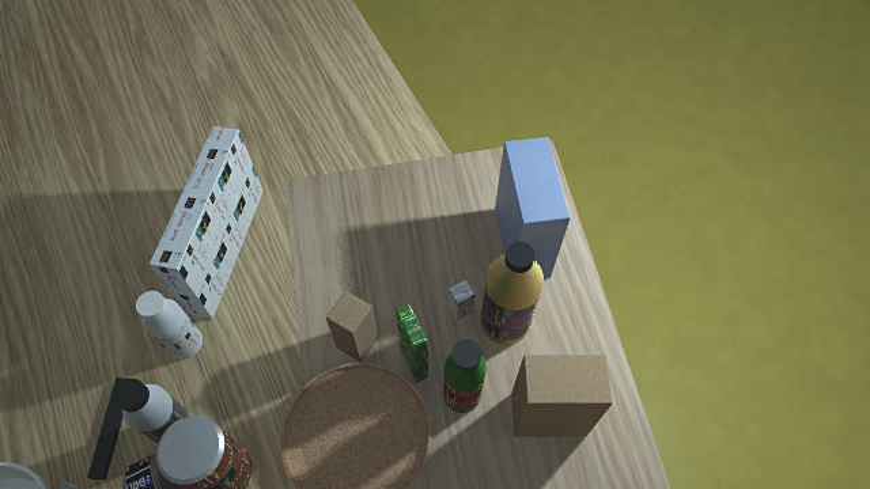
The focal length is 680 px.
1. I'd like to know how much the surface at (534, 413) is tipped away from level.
About 90 deg
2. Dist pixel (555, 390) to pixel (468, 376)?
About 9 cm
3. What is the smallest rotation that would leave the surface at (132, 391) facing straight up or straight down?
About 0 deg
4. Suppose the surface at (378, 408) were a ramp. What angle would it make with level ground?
About 0 deg
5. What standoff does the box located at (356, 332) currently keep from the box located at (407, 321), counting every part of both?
About 3 cm
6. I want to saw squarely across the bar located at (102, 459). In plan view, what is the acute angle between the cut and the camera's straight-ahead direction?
About 87 deg
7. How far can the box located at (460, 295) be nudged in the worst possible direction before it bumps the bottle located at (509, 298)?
About 1 cm
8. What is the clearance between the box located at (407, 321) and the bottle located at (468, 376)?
About 2 cm
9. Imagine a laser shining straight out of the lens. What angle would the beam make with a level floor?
About 61 deg
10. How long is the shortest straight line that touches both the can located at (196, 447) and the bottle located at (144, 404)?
About 2 cm
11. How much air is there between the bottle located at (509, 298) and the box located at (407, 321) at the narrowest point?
About 9 cm
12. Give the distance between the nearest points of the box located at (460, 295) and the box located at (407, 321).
About 6 cm
